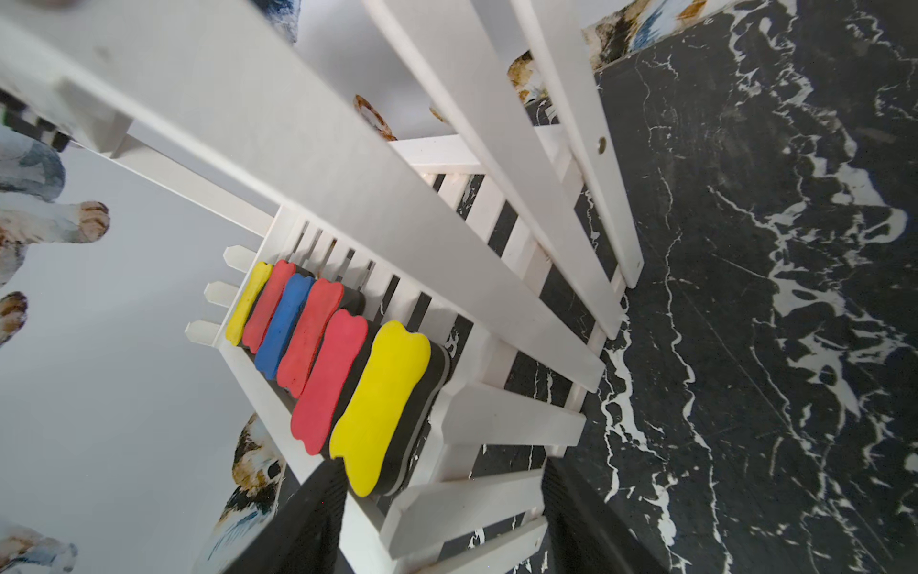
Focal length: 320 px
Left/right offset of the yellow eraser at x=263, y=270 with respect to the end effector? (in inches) Left: 7.0in.
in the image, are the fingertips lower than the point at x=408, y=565 No.
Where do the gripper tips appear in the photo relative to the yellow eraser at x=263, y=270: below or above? Below.
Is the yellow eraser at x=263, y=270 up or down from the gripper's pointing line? Down.
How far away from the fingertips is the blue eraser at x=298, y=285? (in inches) Roughly 7.8in.
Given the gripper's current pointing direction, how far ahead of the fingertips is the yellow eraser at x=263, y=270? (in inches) Roughly 8.5in.
